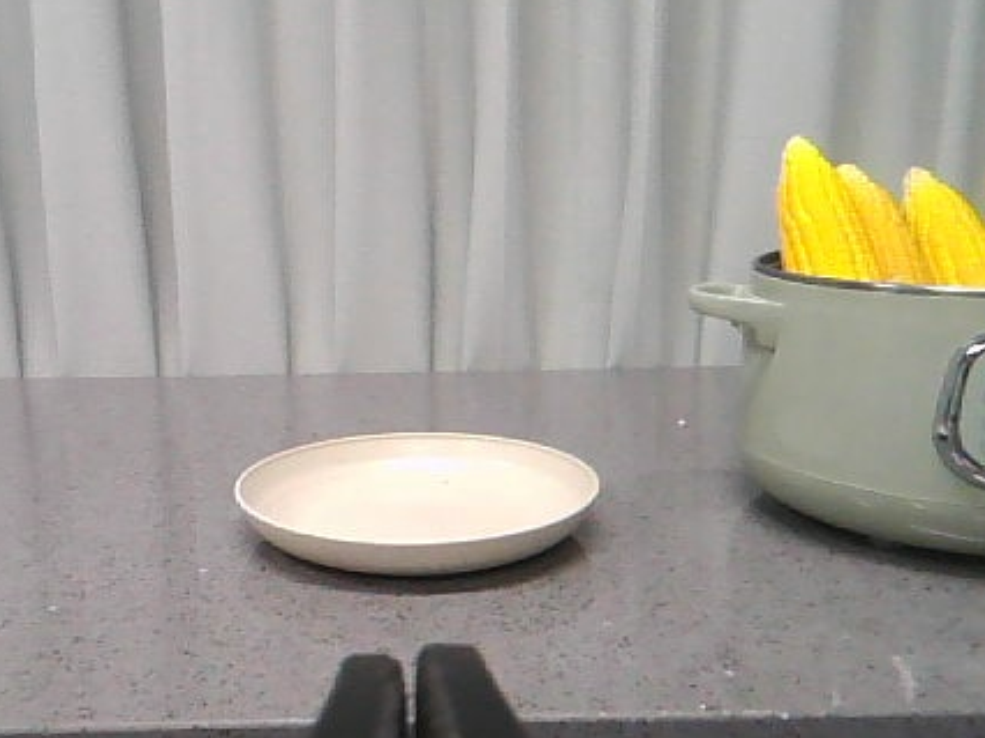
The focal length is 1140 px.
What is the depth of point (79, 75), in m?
0.97
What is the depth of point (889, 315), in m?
0.53
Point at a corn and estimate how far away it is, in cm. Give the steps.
Position in the image: (939, 220)
Edges: (922, 248), (980, 219)
Size in the image = √((980 − 922)² + (248 − 219)²) = 65 px
Physical size ≈ 3.6 cm
Depth = focal length × physical size / size in the image = 1140 × 3.6 / 65 = 63.1 cm
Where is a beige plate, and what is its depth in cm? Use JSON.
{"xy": [412, 496], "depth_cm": 65.2}
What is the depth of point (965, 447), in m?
0.51
